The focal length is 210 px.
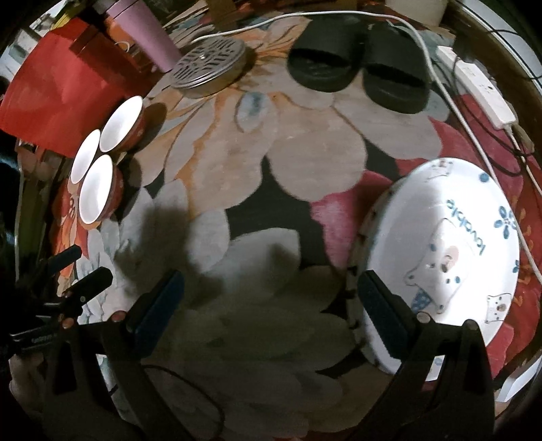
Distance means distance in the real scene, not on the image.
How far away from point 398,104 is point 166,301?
287 mm

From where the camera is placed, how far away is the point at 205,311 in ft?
0.677

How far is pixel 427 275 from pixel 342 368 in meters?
0.121

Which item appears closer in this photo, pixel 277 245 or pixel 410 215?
pixel 410 215

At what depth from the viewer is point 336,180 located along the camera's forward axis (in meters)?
0.203

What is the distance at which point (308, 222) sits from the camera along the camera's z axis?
20.1cm

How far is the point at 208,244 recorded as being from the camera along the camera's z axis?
222mm

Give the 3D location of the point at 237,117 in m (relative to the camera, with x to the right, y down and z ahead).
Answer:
(-0.038, -0.130, 0.250)

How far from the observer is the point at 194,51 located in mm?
275

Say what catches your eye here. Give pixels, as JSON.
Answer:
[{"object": "bear-print plate", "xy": [451, 257]}]

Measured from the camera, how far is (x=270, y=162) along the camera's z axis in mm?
225

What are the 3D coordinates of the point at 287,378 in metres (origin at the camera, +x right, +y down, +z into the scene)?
(0.021, 0.169, 0.169)

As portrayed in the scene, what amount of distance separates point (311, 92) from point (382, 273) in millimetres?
229

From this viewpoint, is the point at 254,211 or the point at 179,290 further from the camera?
the point at 254,211

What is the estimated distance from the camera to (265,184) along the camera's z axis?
220 mm

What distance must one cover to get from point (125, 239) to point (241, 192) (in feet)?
0.640

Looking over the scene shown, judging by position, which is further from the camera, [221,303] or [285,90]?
[285,90]

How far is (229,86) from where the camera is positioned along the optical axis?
271mm
